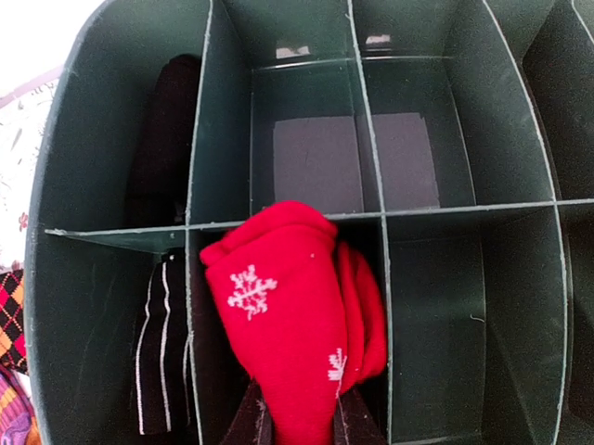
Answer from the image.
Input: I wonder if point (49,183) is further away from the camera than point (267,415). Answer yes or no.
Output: yes
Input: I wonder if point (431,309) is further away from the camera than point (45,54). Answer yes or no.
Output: no
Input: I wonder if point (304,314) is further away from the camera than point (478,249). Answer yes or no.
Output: no
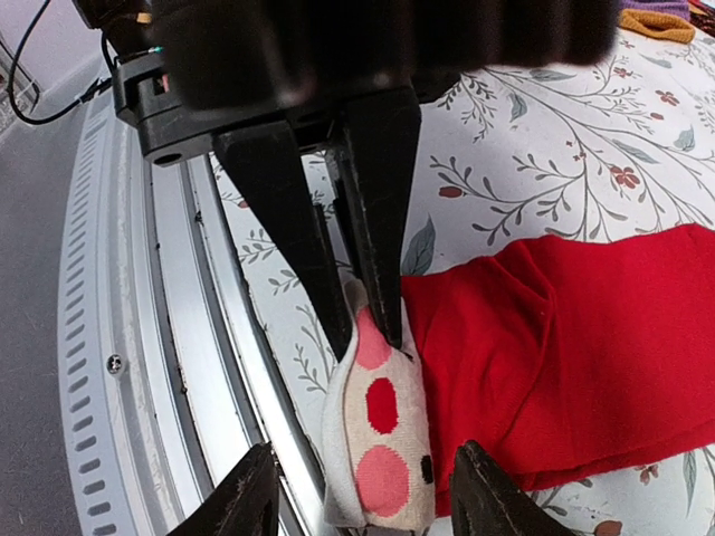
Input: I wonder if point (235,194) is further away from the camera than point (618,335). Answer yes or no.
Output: yes
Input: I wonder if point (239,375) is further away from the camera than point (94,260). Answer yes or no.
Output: no
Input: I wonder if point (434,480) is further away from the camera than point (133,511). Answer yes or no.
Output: no
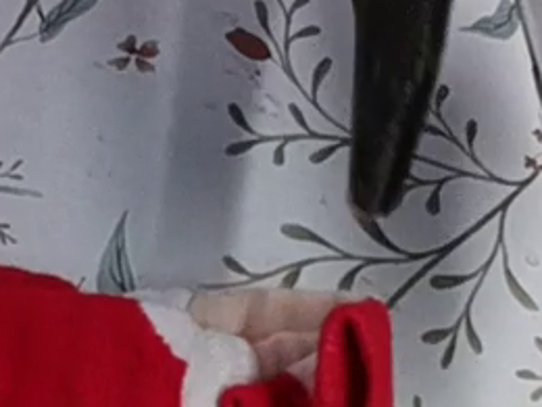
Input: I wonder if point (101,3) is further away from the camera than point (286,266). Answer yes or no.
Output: yes
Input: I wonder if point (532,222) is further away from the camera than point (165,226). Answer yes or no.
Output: yes
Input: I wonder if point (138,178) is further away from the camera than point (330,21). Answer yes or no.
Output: no
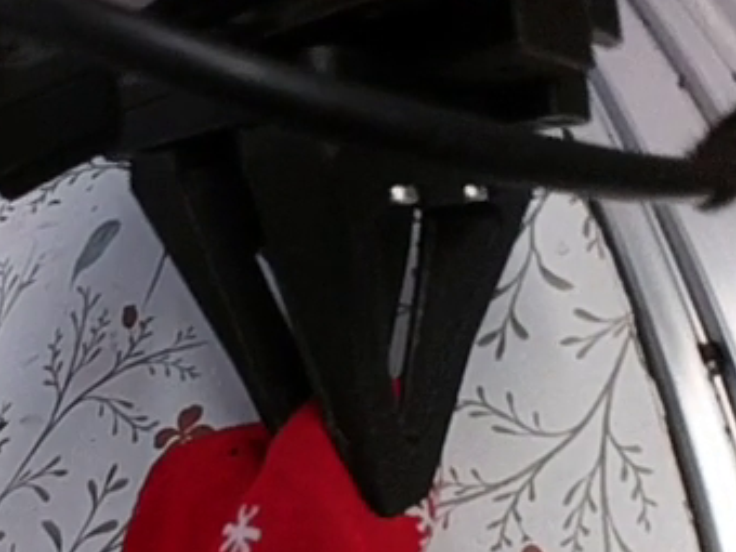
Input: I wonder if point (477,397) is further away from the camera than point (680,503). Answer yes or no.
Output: yes
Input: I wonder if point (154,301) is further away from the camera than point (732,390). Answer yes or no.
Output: yes
